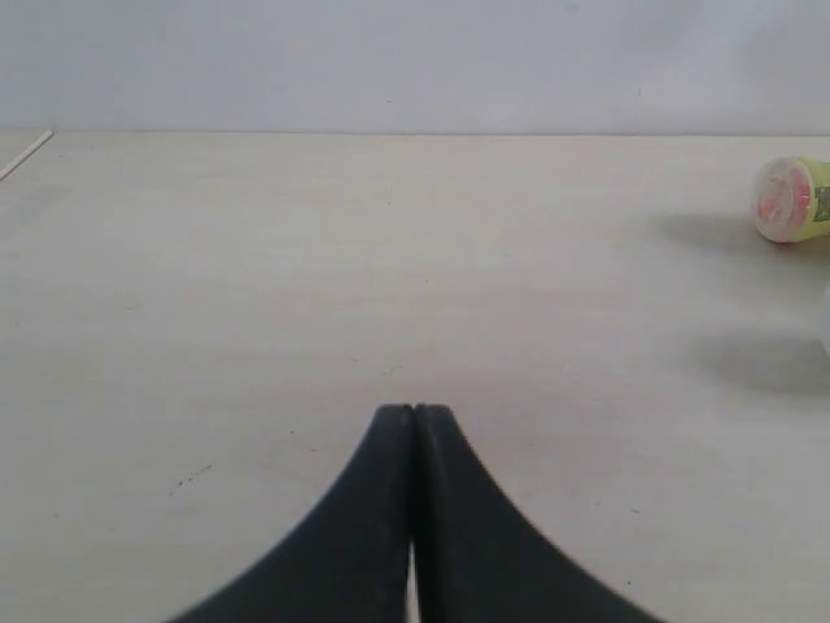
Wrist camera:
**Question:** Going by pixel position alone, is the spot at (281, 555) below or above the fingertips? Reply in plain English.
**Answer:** The spot at (281, 555) appears below the fingertips in the frame.

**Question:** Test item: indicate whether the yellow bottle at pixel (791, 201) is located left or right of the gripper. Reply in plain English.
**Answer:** Measured against the claw, the yellow bottle at pixel (791, 201) lies right.

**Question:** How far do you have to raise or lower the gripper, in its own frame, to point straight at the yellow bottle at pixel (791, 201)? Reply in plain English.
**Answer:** In the gripper's frame, the vertical correction needed to align with the yellow bottle at pixel (791, 201) is 1.3 inches down.

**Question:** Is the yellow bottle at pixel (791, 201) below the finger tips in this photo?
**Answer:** No.

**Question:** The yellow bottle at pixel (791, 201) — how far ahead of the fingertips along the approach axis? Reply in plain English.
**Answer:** The approach-axis offset between the TCP and the yellow bottle at pixel (791, 201) is 13.4 inches.

